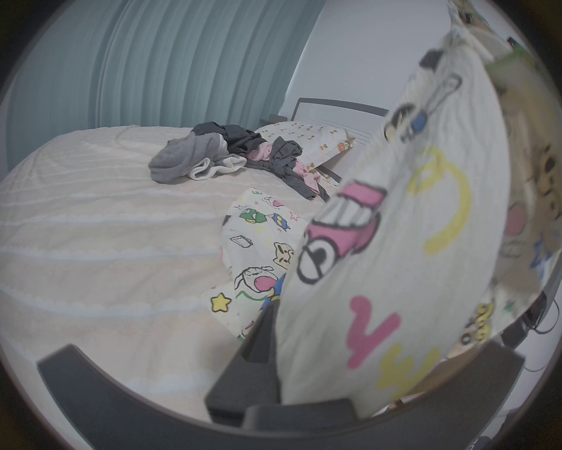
Now determine: the surface at (160, 170) or the surface at (233, 312), which is farther from the camera?
(a) the surface at (233, 312) (b) the surface at (160, 170)
b

Any idea how far the surface at (288, 155) is from the surface at (239, 314)?
(a) 29.1 cm (b) 51.5 cm
b

Say how far the surface at (239, 113) is from the surface at (199, 244).
(a) 290.1 cm (b) 156.6 cm
b

